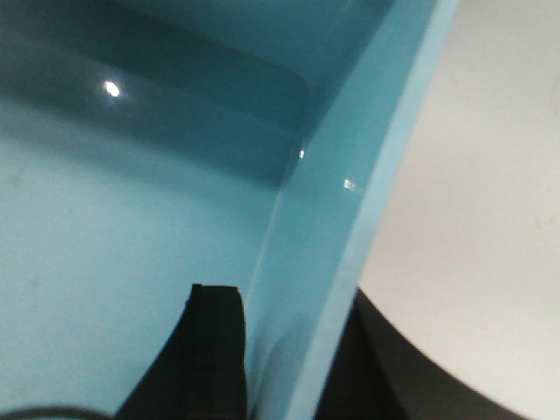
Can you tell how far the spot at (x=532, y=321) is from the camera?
~24 cm
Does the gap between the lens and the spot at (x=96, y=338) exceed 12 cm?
yes
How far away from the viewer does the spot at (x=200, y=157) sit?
~19 cm
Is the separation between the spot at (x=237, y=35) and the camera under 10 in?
yes
